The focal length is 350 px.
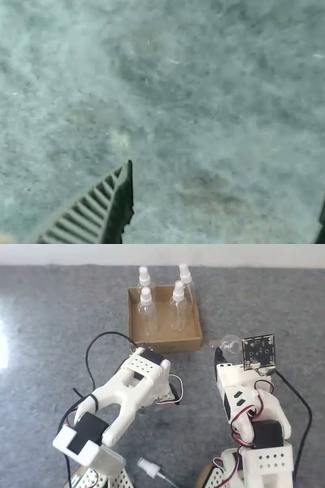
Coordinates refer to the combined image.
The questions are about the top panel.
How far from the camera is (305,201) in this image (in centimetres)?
13.8

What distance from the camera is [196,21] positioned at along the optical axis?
0.360 ft

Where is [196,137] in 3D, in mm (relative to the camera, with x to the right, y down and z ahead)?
(13, 6, 134)

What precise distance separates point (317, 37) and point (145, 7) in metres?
0.053

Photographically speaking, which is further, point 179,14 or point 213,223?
point 213,223

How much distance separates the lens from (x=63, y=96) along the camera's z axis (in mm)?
139

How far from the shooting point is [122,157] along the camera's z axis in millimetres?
149

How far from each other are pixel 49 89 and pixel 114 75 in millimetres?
29

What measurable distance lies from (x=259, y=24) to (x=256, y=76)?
0.017 meters

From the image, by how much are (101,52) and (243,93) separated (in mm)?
51

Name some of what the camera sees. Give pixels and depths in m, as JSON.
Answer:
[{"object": "grey felt table cover", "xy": [229, 56], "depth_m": 0.113}]

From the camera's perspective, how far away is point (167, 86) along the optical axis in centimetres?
12.5

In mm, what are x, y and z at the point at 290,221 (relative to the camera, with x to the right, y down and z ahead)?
(54, 43, 146)

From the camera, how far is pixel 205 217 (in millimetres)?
157

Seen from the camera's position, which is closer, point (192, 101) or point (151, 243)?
point (192, 101)

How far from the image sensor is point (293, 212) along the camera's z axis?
14.3 cm

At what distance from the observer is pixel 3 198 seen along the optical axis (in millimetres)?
186
